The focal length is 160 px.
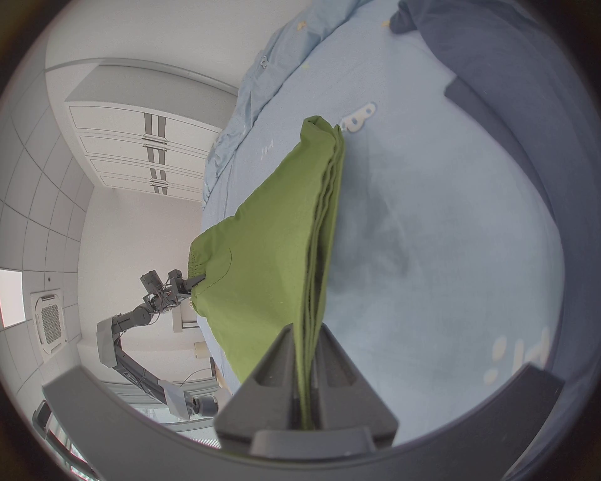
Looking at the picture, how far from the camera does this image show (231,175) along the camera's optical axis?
56.8 centimetres

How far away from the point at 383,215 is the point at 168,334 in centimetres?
400.7

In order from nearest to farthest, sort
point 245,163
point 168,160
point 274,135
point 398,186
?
point 398,186, point 274,135, point 245,163, point 168,160

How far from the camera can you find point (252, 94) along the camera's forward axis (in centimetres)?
39.6

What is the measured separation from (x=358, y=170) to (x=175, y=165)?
197.8cm

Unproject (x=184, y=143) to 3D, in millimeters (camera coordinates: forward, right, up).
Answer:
(1104, -1017, 852)

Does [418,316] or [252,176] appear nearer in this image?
[418,316]

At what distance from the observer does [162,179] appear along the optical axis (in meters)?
1.536

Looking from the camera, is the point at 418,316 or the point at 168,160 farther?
the point at 168,160

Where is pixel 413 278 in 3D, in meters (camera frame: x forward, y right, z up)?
(0.100, 0.081, -0.026)

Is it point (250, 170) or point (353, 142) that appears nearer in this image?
point (353, 142)

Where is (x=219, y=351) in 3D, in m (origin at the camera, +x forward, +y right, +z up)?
(0.495, -0.301, -0.408)

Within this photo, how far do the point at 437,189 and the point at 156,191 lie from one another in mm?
2809

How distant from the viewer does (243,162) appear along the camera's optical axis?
18.41 inches

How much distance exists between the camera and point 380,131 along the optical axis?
12.8cm

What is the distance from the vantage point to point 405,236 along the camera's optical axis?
10.8 centimetres

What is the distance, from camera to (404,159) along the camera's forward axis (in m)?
0.111

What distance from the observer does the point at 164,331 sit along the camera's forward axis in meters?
2.371

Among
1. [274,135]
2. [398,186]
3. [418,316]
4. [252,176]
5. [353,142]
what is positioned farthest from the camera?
[252,176]

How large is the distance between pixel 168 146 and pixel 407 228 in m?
1.810

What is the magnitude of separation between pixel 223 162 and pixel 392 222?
841 millimetres

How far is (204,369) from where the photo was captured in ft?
8.964

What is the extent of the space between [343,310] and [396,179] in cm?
12.5
